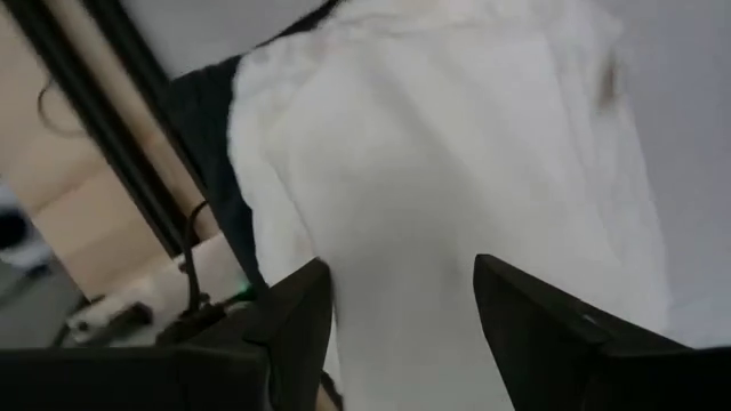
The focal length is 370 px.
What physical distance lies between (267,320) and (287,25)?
28.6cm

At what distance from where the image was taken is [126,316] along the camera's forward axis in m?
0.34

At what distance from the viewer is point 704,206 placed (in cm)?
29.9

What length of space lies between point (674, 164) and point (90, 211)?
50.0 cm

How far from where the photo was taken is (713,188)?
296 millimetres

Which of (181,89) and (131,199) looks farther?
(131,199)

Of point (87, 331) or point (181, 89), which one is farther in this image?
point (87, 331)

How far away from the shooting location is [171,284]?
1.090ft

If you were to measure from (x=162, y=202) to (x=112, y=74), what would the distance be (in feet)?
0.37

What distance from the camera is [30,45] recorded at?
300 millimetres

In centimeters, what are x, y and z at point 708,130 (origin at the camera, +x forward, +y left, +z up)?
(28.8, -26.8, 6.2)

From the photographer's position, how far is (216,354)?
4.3cm

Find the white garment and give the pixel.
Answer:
(458, 171)

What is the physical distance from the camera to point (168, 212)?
325mm

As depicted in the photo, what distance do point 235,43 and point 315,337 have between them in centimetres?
28.6

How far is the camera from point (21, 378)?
3.5cm

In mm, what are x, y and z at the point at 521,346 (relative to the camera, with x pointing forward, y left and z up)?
(79, -33, -29)
